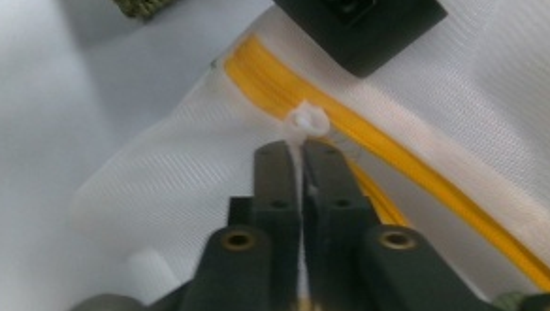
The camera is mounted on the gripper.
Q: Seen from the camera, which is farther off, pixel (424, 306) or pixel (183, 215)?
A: Pixel (183, 215).
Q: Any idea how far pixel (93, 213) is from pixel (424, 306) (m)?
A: It's about 0.137 m.
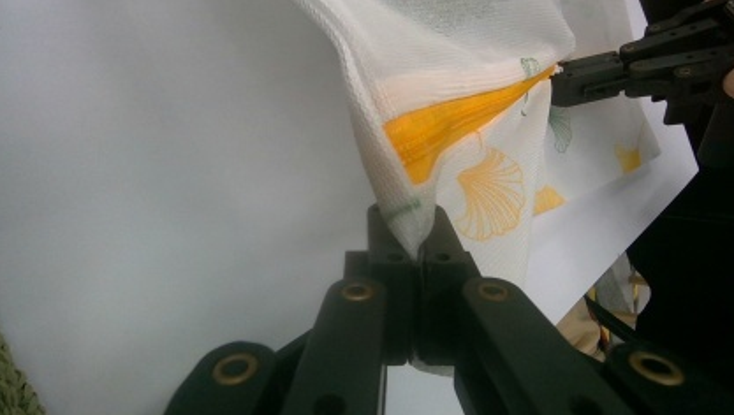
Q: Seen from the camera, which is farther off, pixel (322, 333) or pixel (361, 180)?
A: Pixel (361, 180).
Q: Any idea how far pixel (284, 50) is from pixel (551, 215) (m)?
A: It's about 0.209 m.
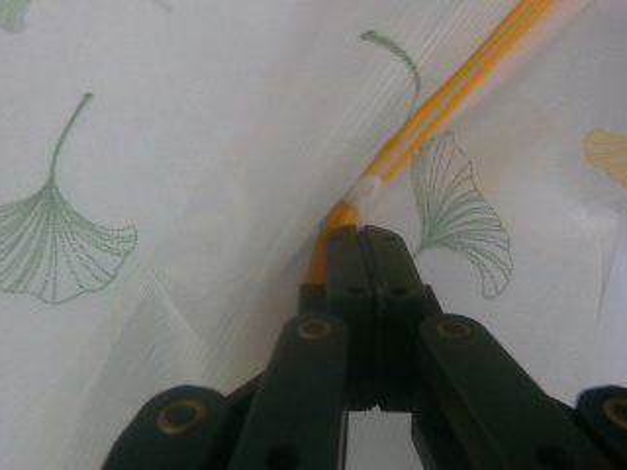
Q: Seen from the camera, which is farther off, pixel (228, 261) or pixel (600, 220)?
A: Pixel (600, 220).
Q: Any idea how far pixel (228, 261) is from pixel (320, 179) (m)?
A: It's about 0.038 m.
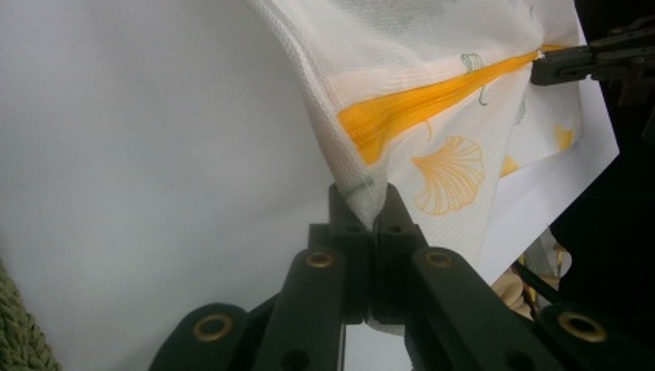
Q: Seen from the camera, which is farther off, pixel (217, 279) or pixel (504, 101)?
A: Pixel (504, 101).
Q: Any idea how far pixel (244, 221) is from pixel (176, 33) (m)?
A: It's about 0.093 m.
